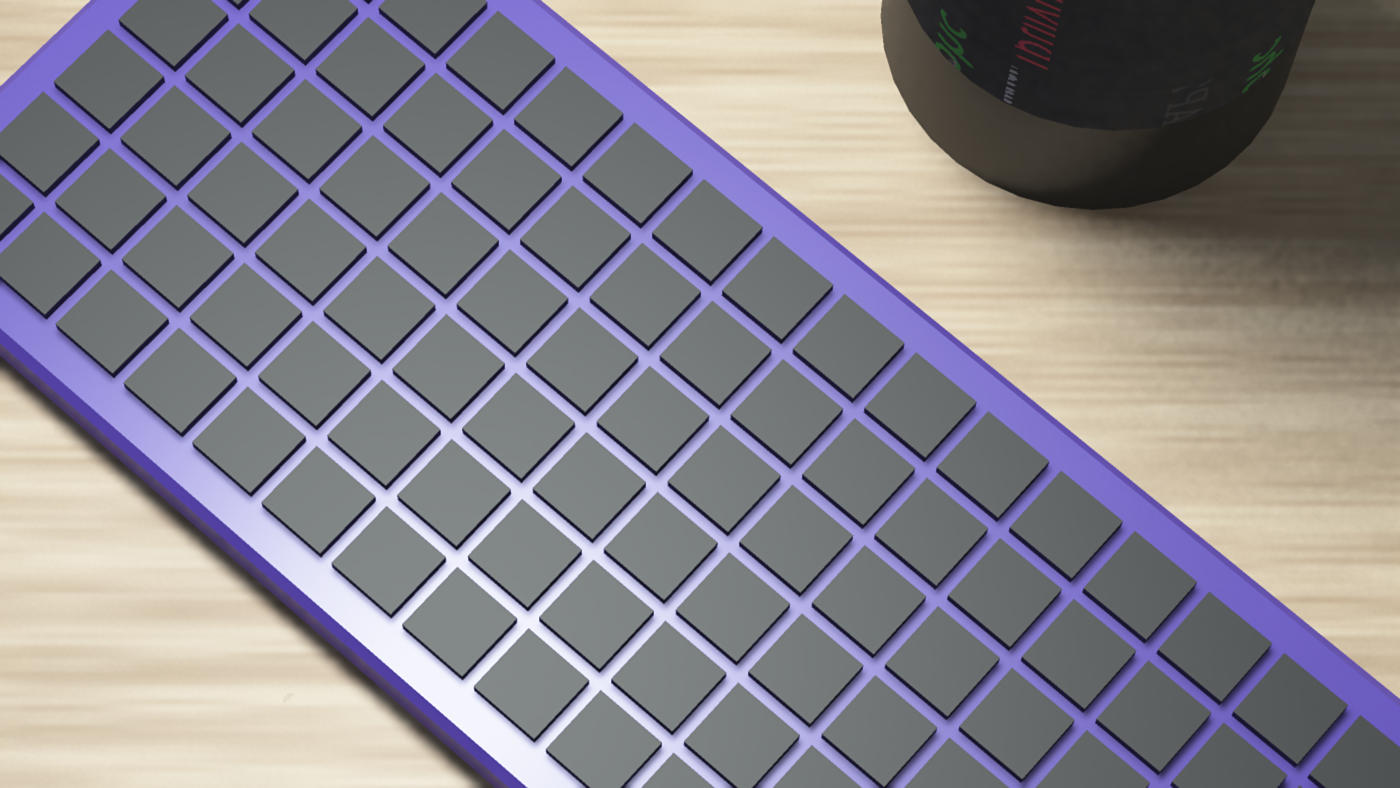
Q1. Depth of pixel column 171, row 91 from the viewer?
A1. roughly 85.7 cm

Q2. How much distance separates the camera from pixel column 1394, row 694?
A2. roughly 82.1 cm

Q3. how far apart pixel column 171, row 91 and pixel column 1093, row 28
A3. roughly 19.5 cm

Q4. What's the distance to pixel column 99, row 60 from the camera position?
A4. roughly 85.9 cm

